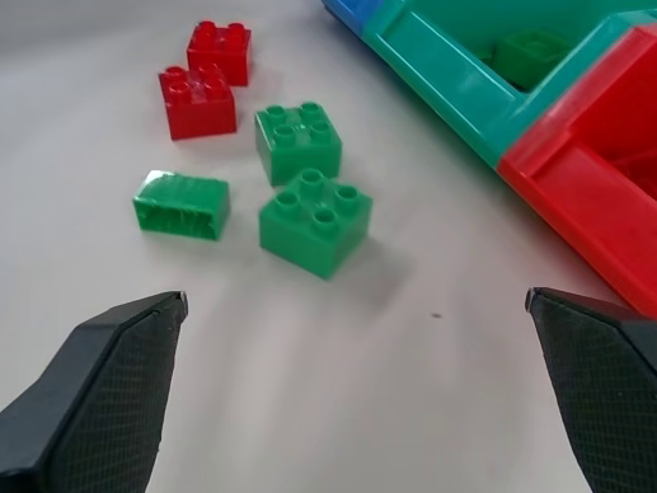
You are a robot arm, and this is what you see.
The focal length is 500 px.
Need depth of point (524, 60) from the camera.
Approximately 28.2 centimetres.
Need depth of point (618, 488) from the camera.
Approximately 7.1 centimetres.
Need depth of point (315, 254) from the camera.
Approximately 18.3 centimetres.
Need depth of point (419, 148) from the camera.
Approximately 25.1 centimetres.
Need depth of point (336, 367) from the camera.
Approximately 16.4 centimetres.
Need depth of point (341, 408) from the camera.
Approximately 15.4 centimetres.
